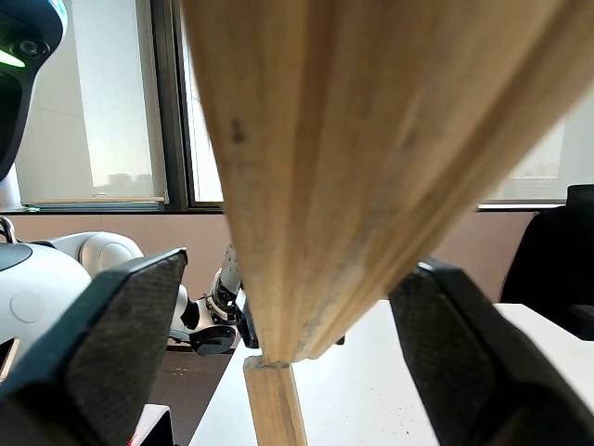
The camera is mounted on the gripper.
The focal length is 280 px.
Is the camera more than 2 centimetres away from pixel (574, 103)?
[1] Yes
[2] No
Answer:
1
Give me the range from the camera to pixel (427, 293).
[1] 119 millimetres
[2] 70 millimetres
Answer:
2
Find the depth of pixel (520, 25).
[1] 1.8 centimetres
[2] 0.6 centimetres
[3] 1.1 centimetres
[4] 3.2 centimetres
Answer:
4
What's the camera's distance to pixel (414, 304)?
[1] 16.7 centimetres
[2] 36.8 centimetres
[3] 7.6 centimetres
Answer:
3
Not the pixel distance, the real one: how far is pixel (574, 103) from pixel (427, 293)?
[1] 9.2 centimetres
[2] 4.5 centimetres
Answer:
2
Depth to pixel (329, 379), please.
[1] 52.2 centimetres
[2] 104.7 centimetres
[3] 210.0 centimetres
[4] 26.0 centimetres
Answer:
1
